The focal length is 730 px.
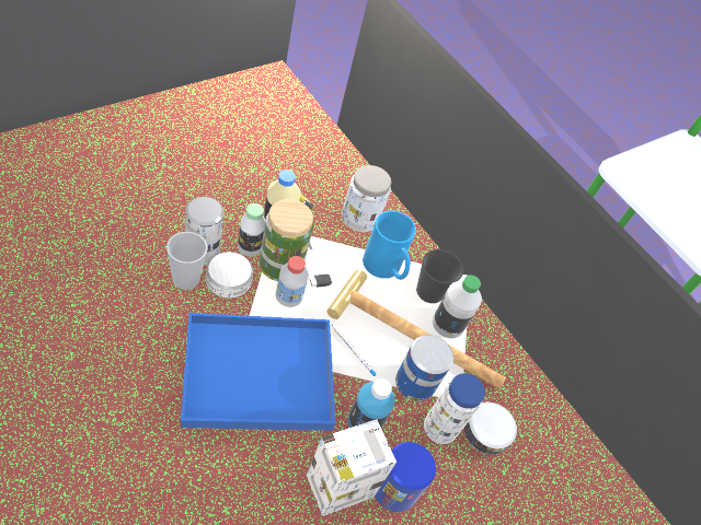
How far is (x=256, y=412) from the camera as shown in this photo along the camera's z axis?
3.932 feet

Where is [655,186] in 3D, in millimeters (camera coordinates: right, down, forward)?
(848, -212, 2026)

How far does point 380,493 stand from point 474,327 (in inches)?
15.85

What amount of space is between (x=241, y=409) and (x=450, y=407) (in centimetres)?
34.1

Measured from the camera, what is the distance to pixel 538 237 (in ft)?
5.256

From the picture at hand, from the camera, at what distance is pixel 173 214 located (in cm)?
141.5

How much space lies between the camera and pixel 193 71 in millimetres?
1622

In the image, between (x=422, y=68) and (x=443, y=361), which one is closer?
(x=443, y=361)

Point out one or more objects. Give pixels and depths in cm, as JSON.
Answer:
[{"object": "jar", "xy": [366, 198], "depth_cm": 140.0}, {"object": "cup", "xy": [439, 270], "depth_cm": 141.5}, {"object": "bottle", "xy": [458, 307], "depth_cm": 129.1}, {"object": "box", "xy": [349, 466], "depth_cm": 102.2}]

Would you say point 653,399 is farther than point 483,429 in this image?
Yes

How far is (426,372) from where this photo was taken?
1189mm

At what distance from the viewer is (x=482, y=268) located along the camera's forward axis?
5.917ft

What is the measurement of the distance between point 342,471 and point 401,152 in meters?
1.078

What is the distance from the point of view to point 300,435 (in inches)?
47.07

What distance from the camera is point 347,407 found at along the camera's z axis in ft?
4.078

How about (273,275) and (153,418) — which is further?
(273,275)

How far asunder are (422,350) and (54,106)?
897 millimetres

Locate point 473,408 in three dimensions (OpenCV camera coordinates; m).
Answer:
(0.192, 0.228, 1.135)
